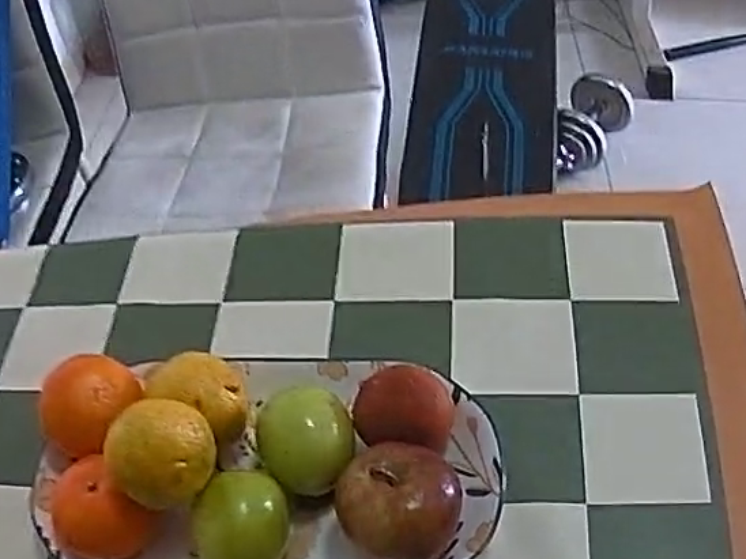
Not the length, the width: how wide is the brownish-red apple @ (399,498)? 6.1 cm
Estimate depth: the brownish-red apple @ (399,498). 39.9 cm
